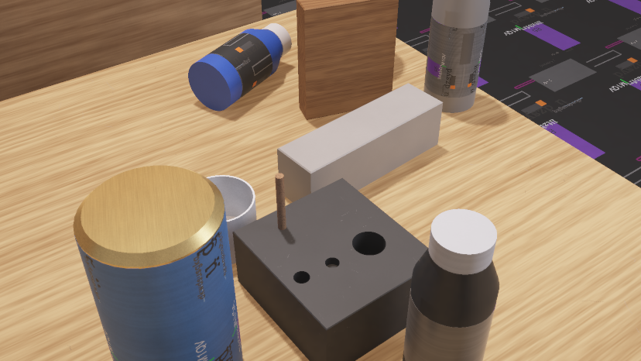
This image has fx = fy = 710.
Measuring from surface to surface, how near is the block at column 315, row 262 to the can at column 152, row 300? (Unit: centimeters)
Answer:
2.6 cm.
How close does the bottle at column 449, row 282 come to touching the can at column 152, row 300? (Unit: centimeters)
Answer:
8.7 cm.
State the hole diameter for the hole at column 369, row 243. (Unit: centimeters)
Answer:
2.0 cm.
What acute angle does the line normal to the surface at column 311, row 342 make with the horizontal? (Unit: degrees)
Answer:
0°.
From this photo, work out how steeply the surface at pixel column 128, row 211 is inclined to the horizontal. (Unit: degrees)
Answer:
0°.
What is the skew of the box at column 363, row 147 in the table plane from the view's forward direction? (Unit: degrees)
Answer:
50°.
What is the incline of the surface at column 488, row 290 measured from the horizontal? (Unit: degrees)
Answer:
69°.
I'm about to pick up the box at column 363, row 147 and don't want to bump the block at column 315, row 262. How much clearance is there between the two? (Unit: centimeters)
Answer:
1.9 cm.
